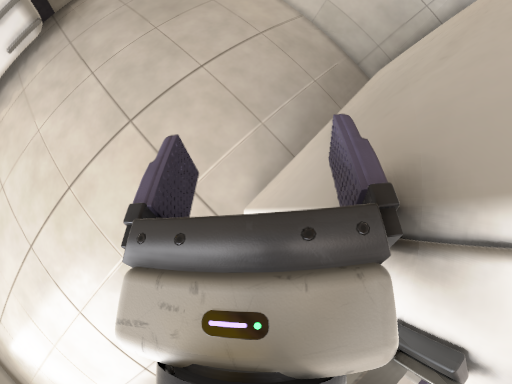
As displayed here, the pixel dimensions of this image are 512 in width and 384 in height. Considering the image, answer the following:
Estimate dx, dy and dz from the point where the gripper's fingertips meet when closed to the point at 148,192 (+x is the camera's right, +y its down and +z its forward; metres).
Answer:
(-0.053, 0.029, -0.034)

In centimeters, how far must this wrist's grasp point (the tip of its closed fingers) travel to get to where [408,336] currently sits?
22.8

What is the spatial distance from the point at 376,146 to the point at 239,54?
68.5 cm

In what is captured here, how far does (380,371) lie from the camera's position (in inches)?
5.83

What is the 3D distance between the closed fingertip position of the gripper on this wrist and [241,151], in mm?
510

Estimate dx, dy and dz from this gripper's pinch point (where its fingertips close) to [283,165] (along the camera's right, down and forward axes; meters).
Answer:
(0.085, -0.054, 0.526)

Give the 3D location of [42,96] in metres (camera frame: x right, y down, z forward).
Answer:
(-0.844, -0.378, 0.465)

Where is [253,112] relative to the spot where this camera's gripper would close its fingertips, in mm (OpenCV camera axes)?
(-9, -226, 518)

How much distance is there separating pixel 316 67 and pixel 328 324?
89.1 centimetres

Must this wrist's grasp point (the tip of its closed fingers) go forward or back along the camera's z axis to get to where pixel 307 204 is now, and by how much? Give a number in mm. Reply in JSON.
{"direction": "forward", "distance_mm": 77}

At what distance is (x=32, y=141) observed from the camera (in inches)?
17.81

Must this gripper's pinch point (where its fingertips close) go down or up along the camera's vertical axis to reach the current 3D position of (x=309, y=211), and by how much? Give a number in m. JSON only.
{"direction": "down", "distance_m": 0.035}

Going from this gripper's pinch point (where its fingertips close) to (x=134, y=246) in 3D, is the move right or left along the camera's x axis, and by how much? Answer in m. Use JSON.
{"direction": "left", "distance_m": 0.047}

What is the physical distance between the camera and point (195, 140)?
1.965 feet

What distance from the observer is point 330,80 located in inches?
28.84

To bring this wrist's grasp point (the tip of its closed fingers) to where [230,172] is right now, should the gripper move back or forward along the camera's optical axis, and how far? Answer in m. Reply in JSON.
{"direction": "forward", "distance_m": 0.487}

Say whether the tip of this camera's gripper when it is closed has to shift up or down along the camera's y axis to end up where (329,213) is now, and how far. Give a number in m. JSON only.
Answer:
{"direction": "down", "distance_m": 0.036}

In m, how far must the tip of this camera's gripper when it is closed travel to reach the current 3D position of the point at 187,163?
0.05

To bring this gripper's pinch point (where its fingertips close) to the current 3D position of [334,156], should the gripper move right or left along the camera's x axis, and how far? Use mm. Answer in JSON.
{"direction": "right", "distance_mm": 45}

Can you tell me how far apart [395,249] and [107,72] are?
880mm
